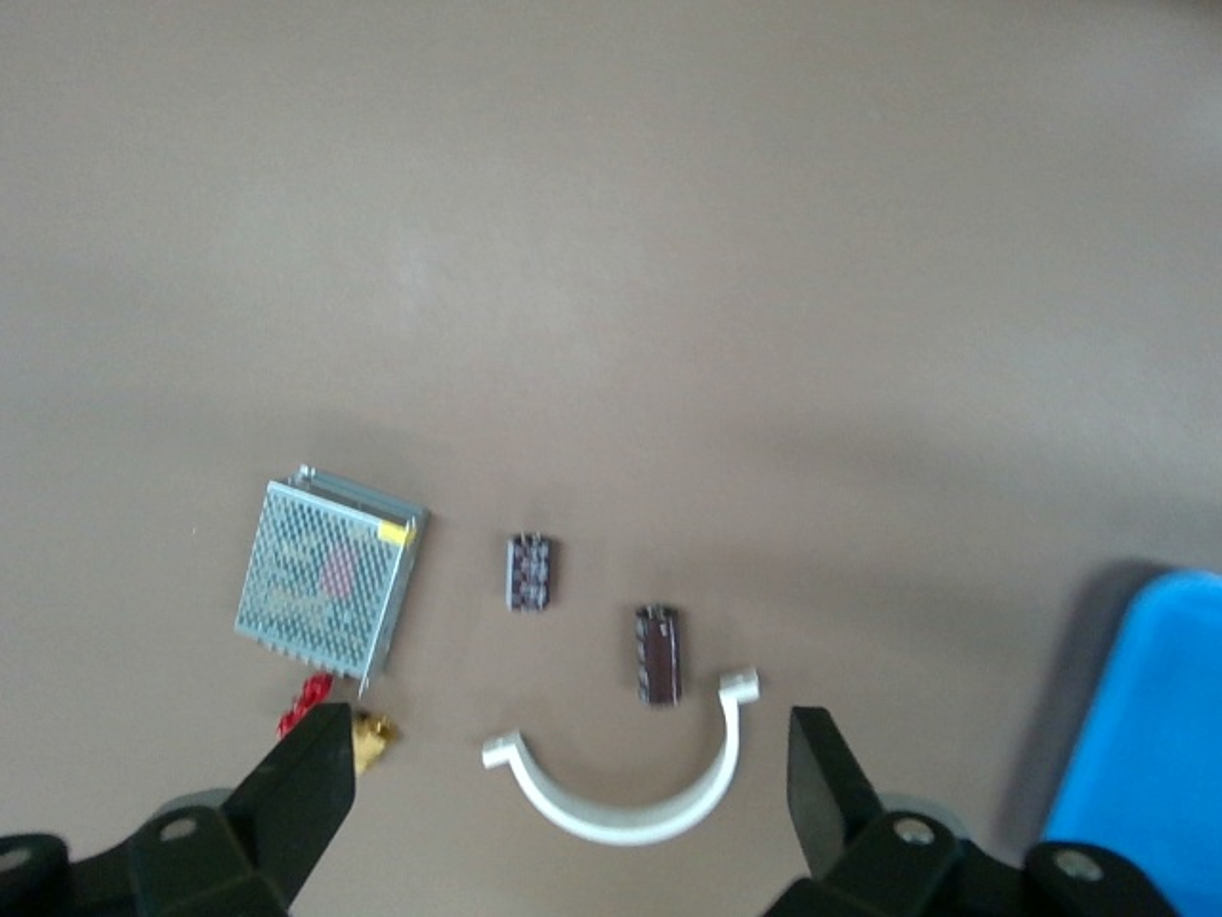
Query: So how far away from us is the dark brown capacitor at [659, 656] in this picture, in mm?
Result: 492 millimetres
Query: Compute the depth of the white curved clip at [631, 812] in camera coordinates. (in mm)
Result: 531 millimetres
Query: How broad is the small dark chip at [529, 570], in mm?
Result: 30 millimetres
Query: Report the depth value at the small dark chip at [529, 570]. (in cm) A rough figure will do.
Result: 49 centimetres
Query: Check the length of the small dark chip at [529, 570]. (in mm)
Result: 52 millimetres
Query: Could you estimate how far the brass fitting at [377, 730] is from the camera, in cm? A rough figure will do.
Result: 53 centimetres
